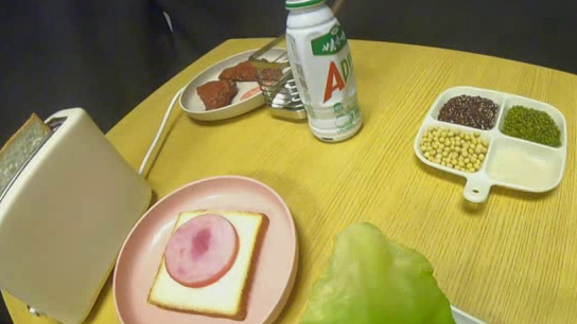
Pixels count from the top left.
Question: need distance the spot at x=431, y=161 to the pink round plate seen at x=207, y=269
Answer: ~23.9 centimeters

Question: Which would the camera see as farther away: the spot at x=116, y=87 or the pink round plate seen at x=207, y=269?
Answer: The spot at x=116, y=87

Question: Checking: how far is the spot at x=426, y=244 from the spot at x=224, y=63?
Answer: ~52.5 centimeters

Question: What's the distance from my viewpoint to the spot at x=224, y=63?
Answer: ~62.9 centimeters

